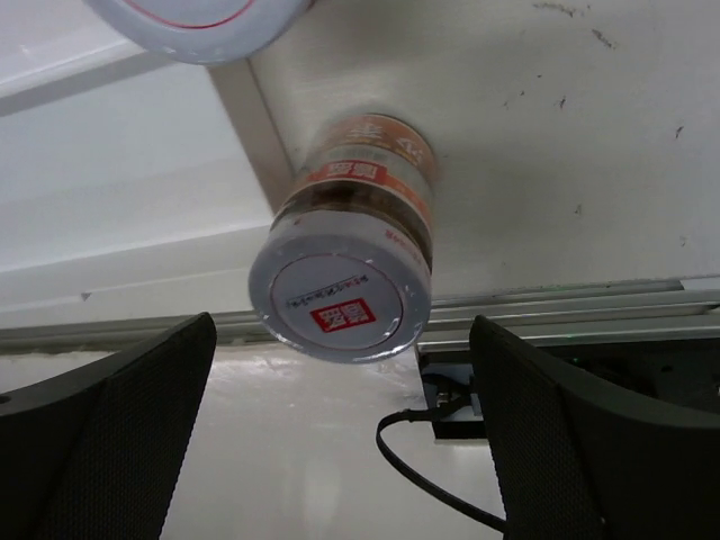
The point at (291, 464) sits deeper in the scene than the point at (565, 429), by 34.8 centimetres.
The point at (424, 245) has a depth from the camera of 14.9 centimetres.
The camera depth at the point at (602, 350) is 26.8 centimetres.
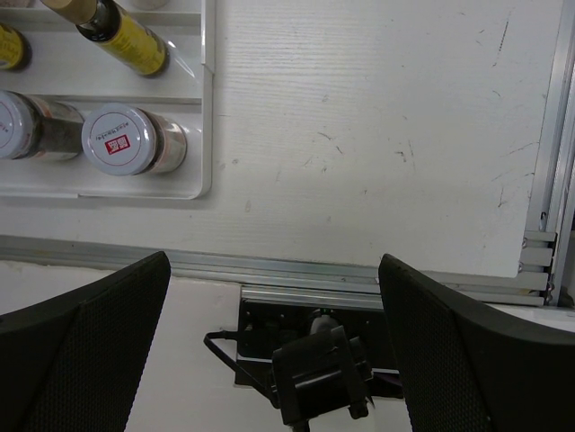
The point at (476, 193) sits deeper in the scene than the point at (99, 30), by 11.9 centimetres.
The point at (329, 22) has a depth from the camera of 36.7 centimetres.
The camera depth at the point at (533, 100) is 36.7 centimetres.
